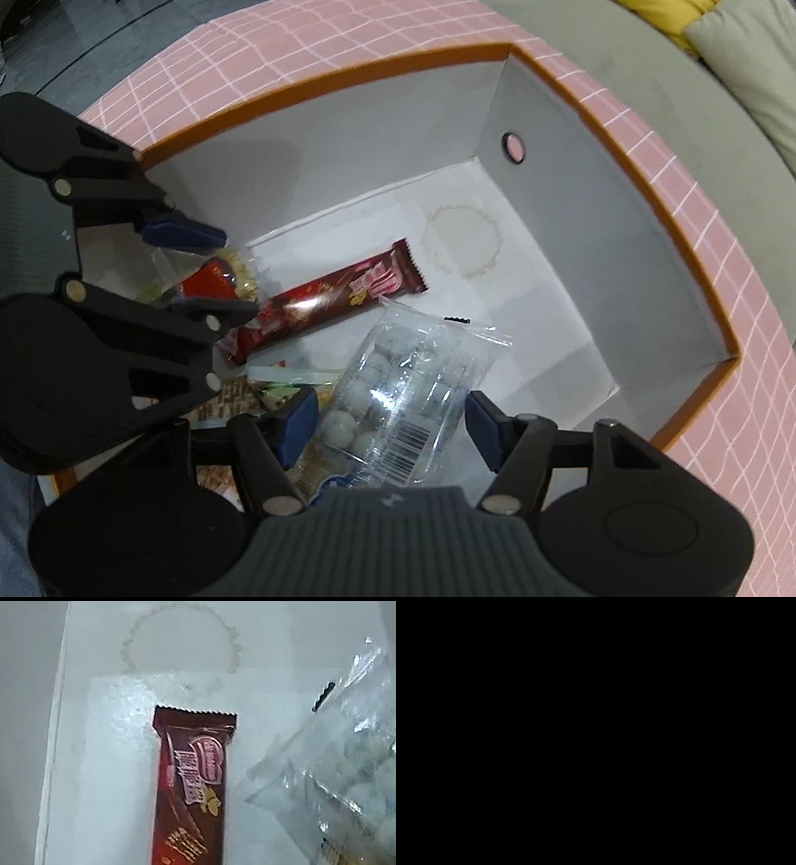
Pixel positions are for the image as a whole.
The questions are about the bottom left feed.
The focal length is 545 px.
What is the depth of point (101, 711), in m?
0.254
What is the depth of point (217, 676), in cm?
25.0
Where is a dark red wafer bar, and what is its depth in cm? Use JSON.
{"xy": [192, 808], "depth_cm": 21.0}
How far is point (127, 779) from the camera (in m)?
0.242
